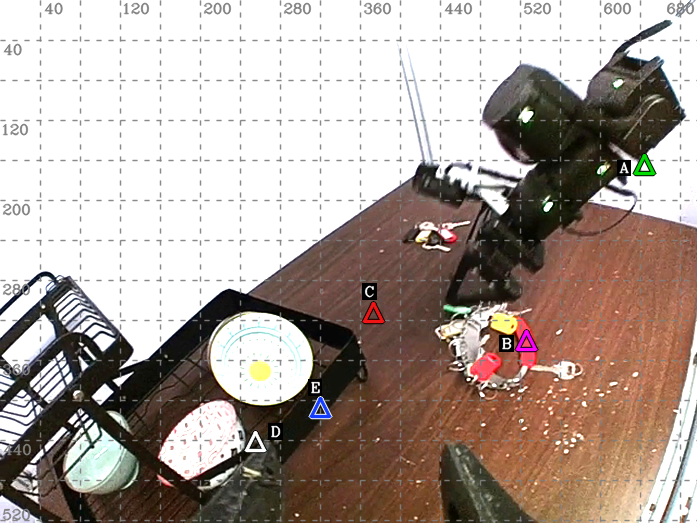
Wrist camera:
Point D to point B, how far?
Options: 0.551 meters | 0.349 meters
0.349 meters
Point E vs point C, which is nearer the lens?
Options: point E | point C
point E
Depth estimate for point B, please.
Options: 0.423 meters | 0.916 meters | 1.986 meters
0.423 meters
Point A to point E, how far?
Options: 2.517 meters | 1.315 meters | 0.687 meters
0.687 meters
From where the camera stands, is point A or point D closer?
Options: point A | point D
point D
